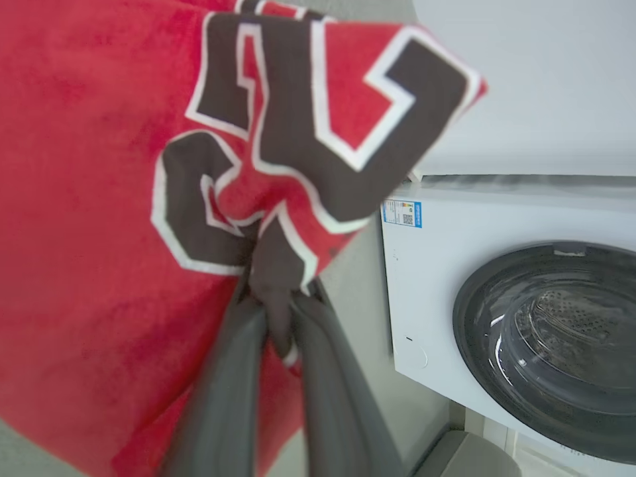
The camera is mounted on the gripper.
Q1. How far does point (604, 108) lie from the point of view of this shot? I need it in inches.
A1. Looks like 22.2 in.

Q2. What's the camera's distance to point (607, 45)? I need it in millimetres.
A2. Around 475 mm.

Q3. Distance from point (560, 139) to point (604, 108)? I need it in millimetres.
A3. I'd say 95 mm.

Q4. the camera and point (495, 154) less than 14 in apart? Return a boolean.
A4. False

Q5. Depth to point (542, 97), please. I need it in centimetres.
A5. Maybe 58.8 cm.

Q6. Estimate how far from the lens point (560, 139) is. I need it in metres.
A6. Looks like 0.656 m.

